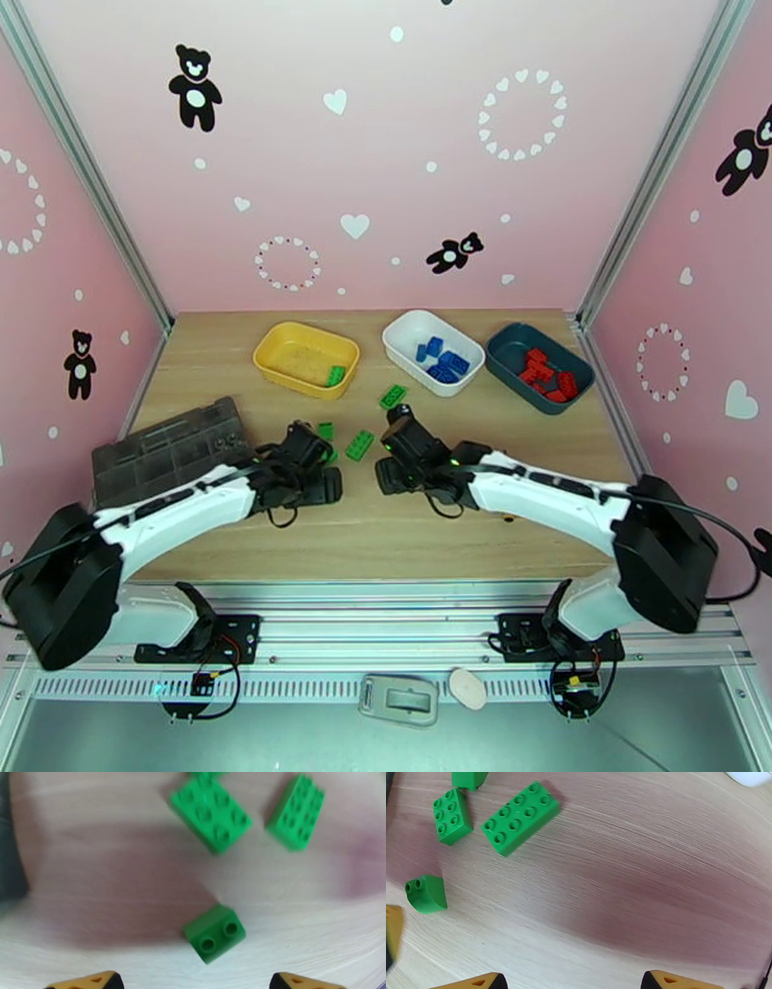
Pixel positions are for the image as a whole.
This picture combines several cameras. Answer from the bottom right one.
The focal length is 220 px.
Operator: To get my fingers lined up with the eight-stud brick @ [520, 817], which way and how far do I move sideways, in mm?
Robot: 43 millimeters left
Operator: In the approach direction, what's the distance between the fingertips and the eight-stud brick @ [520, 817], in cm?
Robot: 11.4 centimeters
